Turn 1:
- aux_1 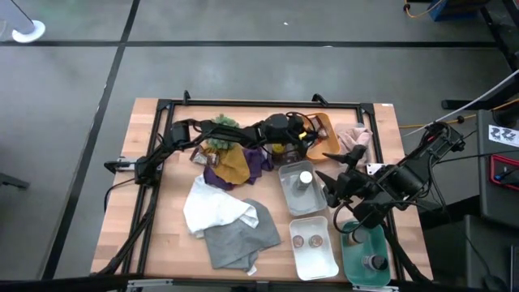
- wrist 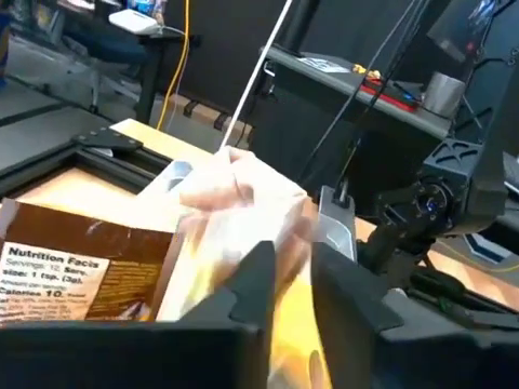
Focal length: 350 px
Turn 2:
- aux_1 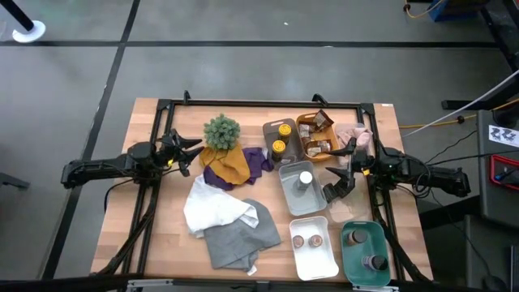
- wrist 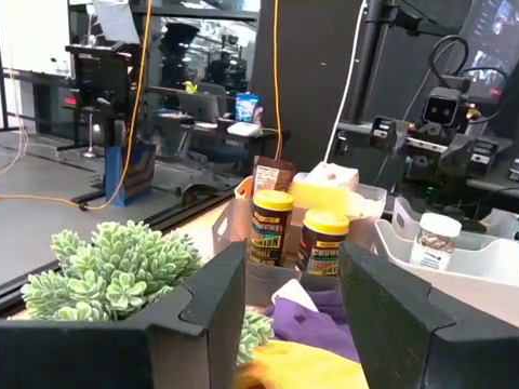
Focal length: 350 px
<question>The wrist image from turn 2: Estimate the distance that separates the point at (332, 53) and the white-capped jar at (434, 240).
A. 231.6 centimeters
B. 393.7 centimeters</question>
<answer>A</answer>
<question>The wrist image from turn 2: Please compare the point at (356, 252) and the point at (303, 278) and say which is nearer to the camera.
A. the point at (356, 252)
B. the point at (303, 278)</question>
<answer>A</answer>
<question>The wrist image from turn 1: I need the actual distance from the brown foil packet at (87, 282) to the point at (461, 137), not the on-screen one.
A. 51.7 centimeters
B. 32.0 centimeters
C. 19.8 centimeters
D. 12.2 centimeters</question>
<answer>B</answer>
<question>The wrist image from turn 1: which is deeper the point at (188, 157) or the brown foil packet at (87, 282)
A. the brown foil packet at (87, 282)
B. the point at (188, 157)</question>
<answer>B</answer>
